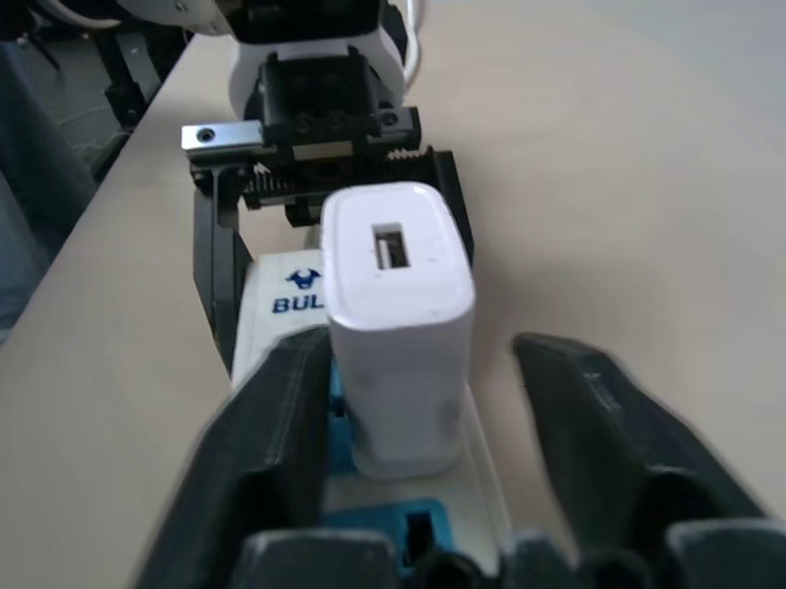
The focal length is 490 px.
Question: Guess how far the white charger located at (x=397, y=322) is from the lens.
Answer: About 0.075 metres from the camera.

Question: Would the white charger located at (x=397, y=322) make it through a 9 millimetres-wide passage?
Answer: no

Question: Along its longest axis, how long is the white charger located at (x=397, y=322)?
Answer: Roughly 0.060 metres.

